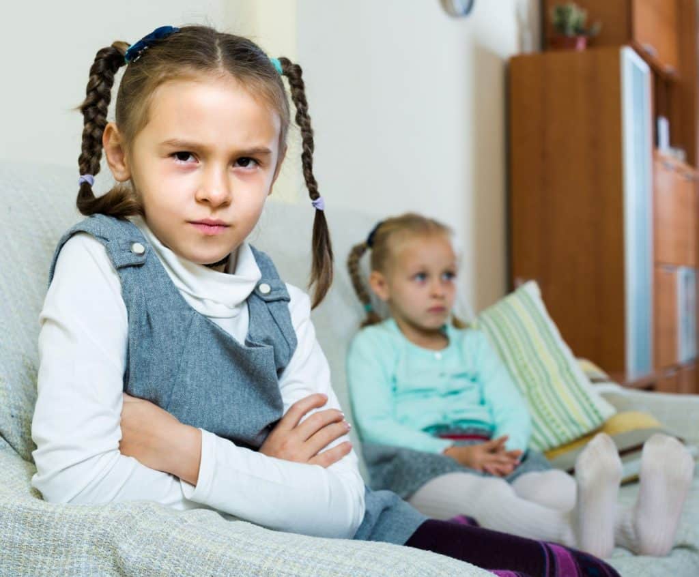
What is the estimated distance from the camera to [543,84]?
12.2 ft

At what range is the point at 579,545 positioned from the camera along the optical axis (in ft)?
4.36

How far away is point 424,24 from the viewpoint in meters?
3.10

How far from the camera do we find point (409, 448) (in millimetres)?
1656

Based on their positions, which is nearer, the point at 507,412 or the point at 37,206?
the point at 37,206

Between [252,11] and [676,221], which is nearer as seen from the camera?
[252,11]

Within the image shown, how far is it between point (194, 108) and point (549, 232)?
114 inches

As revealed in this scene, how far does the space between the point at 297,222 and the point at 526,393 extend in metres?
0.68

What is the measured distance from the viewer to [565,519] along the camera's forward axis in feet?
4.52

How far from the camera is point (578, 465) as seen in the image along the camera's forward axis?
1304mm

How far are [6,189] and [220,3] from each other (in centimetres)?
94

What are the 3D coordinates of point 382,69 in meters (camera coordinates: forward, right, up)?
(2.82, 0.10, 0.69)

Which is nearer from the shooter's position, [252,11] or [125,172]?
[125,172]

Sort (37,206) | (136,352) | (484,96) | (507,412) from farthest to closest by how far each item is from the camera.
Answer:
1. (484,96)
2. (507,412)
3. (37,206)
4. (136,352)

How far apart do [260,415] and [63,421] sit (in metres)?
0.26

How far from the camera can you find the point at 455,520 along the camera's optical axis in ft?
4.20

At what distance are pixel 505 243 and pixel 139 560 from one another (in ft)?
10.7

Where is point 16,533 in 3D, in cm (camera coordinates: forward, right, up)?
(79, -29, -22)

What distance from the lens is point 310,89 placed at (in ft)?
7.93

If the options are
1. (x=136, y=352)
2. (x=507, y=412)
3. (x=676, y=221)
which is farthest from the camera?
(x=676, y=221)

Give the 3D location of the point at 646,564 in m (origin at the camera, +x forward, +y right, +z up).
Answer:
(1.25, 0.41, -0.38)

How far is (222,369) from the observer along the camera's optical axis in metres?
1.02

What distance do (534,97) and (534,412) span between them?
2101 millimetres
